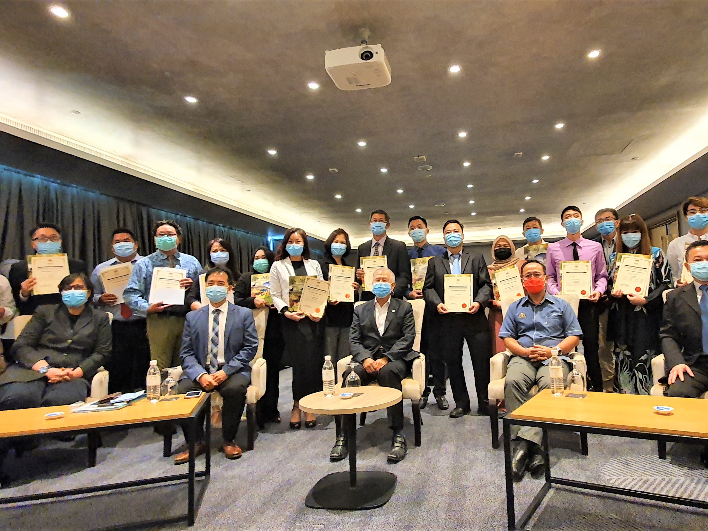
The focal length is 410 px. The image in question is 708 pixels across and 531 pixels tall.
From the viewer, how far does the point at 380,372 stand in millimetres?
3318

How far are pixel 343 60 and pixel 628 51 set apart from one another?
8.71ft

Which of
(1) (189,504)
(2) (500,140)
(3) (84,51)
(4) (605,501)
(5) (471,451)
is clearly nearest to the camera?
(4) (605,501)

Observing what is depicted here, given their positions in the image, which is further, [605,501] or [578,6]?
[578,6]

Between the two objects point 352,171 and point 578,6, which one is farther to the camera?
point 352,171

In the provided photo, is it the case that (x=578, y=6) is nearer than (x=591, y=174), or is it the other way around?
(x=578, y=6)

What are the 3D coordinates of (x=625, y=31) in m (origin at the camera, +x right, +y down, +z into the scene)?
(2.35, -2.03, 3.19)

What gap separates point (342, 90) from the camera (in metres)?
4.60

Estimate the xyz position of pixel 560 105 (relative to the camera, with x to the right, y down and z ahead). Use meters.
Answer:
(2.50, -1.94, 4.59)

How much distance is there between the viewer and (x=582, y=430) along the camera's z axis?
1.63 metres

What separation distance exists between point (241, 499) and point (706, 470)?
9.47 ft

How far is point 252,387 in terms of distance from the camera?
11.8ft

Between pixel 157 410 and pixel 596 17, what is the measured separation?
13.8 ft

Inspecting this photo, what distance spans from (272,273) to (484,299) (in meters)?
2.11

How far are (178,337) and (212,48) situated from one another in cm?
259

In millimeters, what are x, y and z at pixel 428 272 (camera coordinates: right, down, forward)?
(786, 67, 4125)

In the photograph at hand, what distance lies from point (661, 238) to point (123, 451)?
11.3m

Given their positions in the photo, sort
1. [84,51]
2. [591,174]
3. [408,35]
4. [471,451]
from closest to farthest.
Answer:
[471,451] < [408,35] < [84,51] < [591,174]

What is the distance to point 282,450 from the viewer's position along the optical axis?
345cm

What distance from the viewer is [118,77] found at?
15.0 feet

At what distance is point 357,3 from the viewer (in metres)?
3.18

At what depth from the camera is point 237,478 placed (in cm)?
299

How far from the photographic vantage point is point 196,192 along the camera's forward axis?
8419 mm
